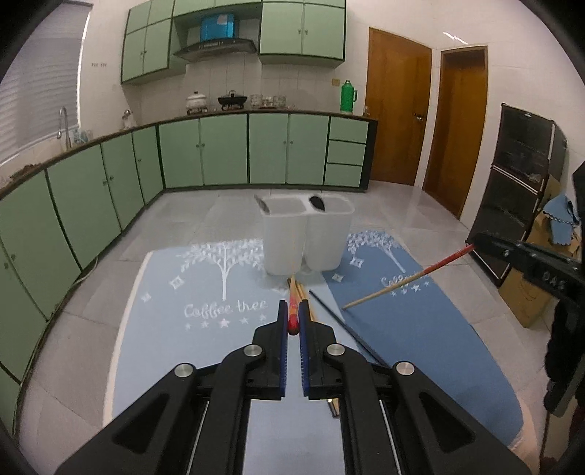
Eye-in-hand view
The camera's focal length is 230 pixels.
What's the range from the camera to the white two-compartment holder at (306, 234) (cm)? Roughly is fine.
36

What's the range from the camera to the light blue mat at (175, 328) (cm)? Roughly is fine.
29

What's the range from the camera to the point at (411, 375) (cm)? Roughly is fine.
6

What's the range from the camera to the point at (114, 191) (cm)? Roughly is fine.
121

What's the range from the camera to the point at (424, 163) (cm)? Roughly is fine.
245

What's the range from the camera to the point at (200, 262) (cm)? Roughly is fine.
41

